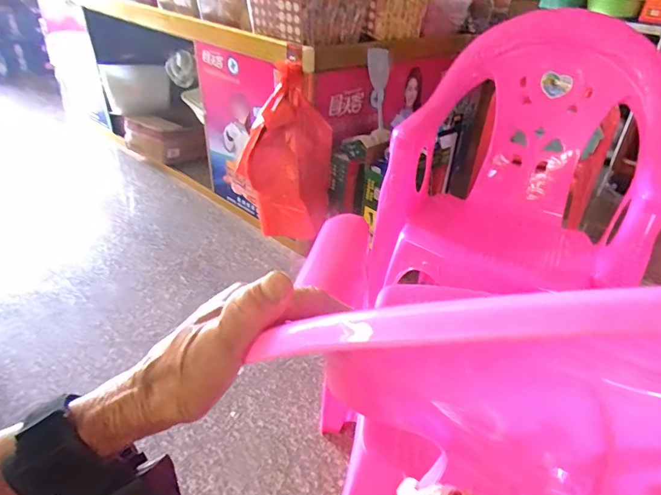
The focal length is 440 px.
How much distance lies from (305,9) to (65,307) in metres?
1.131

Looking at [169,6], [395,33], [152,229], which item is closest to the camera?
[395,33]

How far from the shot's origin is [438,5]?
165.9 centimetres

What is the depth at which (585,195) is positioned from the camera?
5.363 feet

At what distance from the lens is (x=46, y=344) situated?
4.270 ft

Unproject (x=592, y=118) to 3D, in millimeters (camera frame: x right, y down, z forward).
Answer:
(685, -337, 1106)

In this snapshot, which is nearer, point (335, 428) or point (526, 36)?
point (335, 428)

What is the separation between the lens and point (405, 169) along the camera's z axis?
1034 millimetres

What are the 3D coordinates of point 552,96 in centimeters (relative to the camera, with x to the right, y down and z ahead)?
(60.5, -41.1, 115.6)

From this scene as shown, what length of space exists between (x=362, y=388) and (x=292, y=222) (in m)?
1.169

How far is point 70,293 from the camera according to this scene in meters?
1.386

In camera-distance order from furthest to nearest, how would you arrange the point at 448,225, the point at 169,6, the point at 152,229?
the point at 169,6
the point at 152,229
the point at 448,225

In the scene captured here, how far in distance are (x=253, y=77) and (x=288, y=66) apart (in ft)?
1.001

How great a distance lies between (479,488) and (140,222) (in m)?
1.583

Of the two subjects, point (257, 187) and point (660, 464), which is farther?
point (257, 187)

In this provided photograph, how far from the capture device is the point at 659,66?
1033 millimetres

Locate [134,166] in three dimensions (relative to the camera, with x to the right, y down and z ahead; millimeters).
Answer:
(-926, -384, 2163)

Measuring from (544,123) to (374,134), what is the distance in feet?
1.767

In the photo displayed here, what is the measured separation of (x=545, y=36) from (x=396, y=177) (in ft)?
2.007

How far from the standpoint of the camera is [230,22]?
1689 millimetres

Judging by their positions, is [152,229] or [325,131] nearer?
[325,131]

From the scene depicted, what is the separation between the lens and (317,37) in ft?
4.426

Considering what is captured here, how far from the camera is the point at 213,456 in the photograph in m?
0.971
